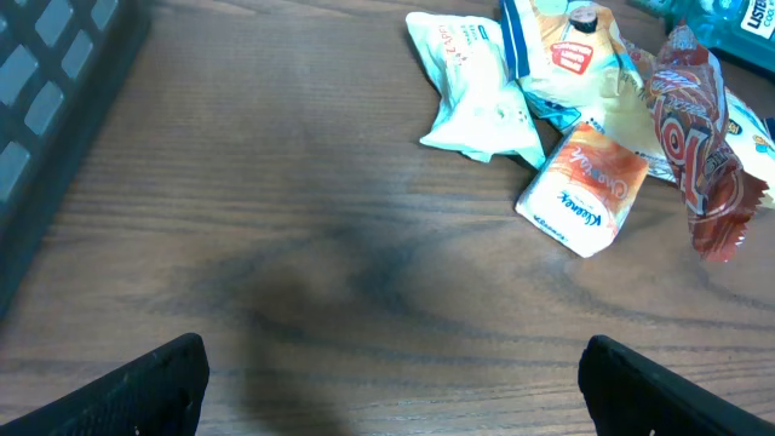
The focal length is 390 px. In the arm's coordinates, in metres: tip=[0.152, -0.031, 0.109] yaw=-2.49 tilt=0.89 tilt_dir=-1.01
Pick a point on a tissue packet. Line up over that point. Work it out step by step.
Tissue packet: pixel (577, 199)
Spot straight below the gripper: (361, 380)
Gap right in the picture ≈ 0.123 m
Gap up in the picture ≈ 0.100 m
Picture right, in the arm's axes = (cos(yaw), sin(yaw)) = (cos(-2.49), sin(-2.49)) = (-0.795, -0.606)
Picture up, in the arm's axes = (-sin(yaw), cos(yaw)) = (0.606, -0.795)
Move = gap right * picture right + gap up * picture up = 0.123 * (-0.795, -0.606) + 0.100 * (0.606, -0.795) = (-0.037, -0.154) m
Target = tip + move = (0.152, -0.031) + (-0.037, -0.154) = (0.115, -0.185) m
Distance to move = sqrt((-0.037)^2 + (-0.154)^2) = 0.158 m
Lined up before the move (within 0.02 m)? 0.158 >= 0.02, so no
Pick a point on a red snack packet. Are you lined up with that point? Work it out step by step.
Red snack packet: pixel (722, 189)
Spot straight below the gripper: (361, 380)
Gap right in the picture ≈ 0.138 m
Gap up in the picture ≈ 0.068 m
Picture right, in the arm's axes = (cos(yaw), sin(yaw)) = (cos(-2.49), sin(-2.49)) = (-0.795, -0.606)
Picture up, in the arm's axes = (-sin(yaw), cos(yaw)) = (0.606, -0.795)
Move = gap right * picture right + gap up * picture up = 0.138 * (-0.795, -0.606) + 0.068 * (0.606, -0.795) = (-0.069, -0.138) m
Target = tip + move = (0.152, -0.031) + (-0.069, -0.138) = (0.083, -0.169) m
Distance to move = sqrt((-0.069)^2 + (-0.138)^2) = 0.154 m
Lined up (within 0.02 m)? 0.154 >= 0.02, so no
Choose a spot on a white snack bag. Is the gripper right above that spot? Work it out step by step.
White snack bag: pixel (482, 125)
Spot straight below the gripper: (361, 380)
Gap right in the picture ≈ 0.070 m
Gap up in the picture ≈ 0.149 m
Picture right, in the arm's axes = (cos(yaw), sin(yaw)) = (cos(-2.49), sin(-2.49)) = (-0.795, -0.606)
Picture up, in the arm's axes = (-sin(yaw), cos(yaw)) = (0.606, -0.795)
Move = gap right * picture right + gap up * picture up = 0.070 * (-0.795, -0.606) + 0.149 * (0.606, -0.795) = (0.035, -0.161) m
Target = tip + move = (0.152, -0.031) + (0.035, -0.161) = (0.187, -0.192) m
Distance to move = sqrt(0.035^2 + (-0.161)^2) = 0.165 m
Lined up (within 0.02 m)? 0.165 >= 0.02, so no
